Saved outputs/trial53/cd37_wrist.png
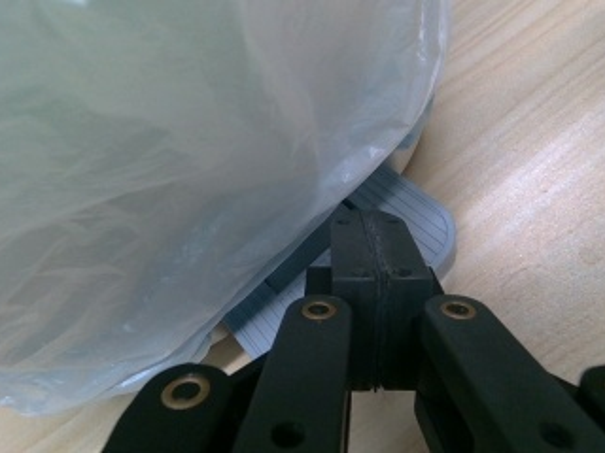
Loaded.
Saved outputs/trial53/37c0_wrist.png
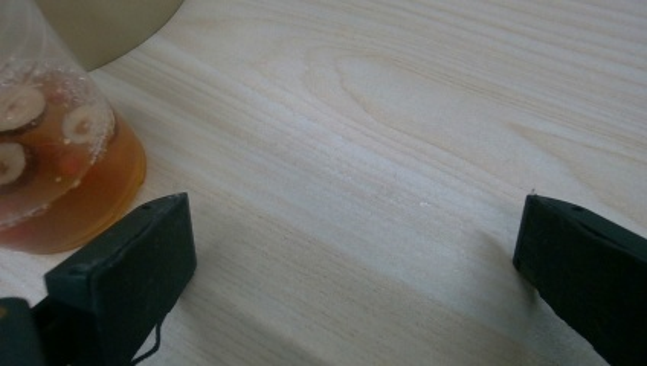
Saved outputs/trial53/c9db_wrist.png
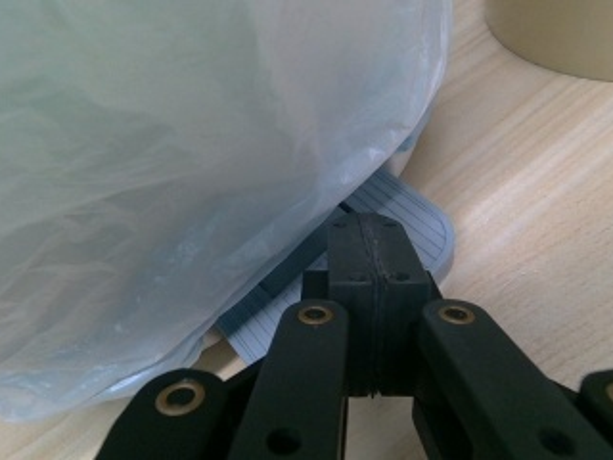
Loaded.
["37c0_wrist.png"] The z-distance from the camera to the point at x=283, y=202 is 10.6 cm.
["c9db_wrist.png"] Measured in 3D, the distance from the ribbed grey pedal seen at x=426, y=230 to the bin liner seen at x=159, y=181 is 7.7 cm.
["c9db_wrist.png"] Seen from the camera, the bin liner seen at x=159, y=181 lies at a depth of 6.3 cm.
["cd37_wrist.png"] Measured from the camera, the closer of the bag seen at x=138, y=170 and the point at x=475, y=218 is the bag seen at x=138, y=170.
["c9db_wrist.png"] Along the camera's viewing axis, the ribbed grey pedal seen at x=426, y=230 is 11.6 cm out.
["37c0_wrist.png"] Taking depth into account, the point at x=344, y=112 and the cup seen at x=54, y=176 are 8.7 cm apart.
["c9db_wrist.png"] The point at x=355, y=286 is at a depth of 7.5 cm.
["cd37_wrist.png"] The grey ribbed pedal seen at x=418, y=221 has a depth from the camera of 11.7 cm.
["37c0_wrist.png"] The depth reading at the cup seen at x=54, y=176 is 7.7 cm.
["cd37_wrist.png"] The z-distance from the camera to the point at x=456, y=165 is 13.9 cm.
